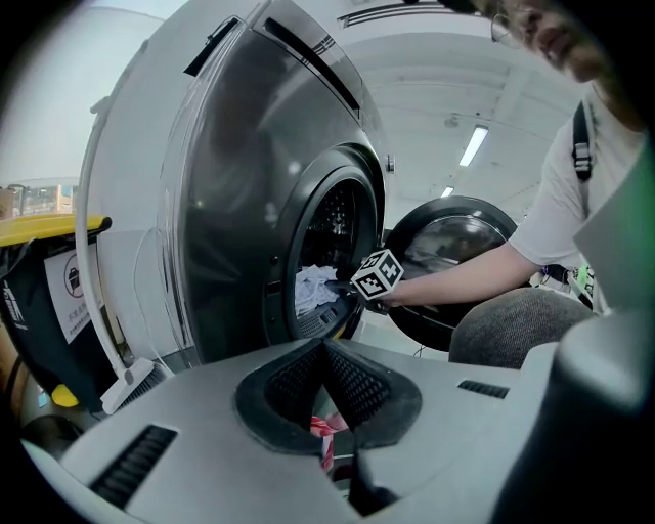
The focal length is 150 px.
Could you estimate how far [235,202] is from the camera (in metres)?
0.099

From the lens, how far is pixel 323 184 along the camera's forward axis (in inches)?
7.38

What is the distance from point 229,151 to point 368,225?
1.383ft

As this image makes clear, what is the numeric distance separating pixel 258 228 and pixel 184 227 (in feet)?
0.185

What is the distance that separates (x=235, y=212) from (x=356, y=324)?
47.7 cm

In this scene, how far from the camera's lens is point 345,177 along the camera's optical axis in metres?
0.231

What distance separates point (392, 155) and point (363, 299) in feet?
1.496

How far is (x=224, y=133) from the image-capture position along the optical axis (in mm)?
74

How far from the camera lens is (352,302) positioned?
18.76 inches

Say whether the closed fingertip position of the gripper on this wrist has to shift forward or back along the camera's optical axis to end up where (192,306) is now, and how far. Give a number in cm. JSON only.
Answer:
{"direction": "back", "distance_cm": 2.3}

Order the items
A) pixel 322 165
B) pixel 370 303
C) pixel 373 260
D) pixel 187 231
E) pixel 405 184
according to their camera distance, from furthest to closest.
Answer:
pixel 405 184 → pixel 370 303 → pixel 373 260 → pixel 322 165 → pixel 187 231

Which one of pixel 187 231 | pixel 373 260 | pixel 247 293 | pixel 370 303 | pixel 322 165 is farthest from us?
pixel 370 303

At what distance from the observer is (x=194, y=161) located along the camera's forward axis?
0.067m

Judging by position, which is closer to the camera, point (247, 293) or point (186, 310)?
point (186, 310)

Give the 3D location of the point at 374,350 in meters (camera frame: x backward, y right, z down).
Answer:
(-0.087, 0.031, 0.054)

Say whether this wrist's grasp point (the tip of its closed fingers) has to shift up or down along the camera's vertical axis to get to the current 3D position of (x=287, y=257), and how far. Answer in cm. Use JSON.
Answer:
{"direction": "up", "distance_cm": 6.1}

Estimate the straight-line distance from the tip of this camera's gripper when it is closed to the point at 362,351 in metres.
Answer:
0.028

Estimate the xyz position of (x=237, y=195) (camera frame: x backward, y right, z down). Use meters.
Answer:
(-0.098, -0.063, -0.050)

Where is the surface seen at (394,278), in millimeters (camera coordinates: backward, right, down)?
(-302, 145, 30)

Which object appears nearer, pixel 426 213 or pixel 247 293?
pixel 247 293

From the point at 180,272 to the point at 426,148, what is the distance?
4558 millimetres

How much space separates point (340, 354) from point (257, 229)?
112 mm

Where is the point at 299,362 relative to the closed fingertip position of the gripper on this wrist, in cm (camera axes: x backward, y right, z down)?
(3.0, -2.3, 0.4)

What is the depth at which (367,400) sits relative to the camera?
0.063m

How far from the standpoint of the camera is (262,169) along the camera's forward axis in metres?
0.106

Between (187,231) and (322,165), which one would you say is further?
(322,165)

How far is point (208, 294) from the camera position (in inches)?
3.80
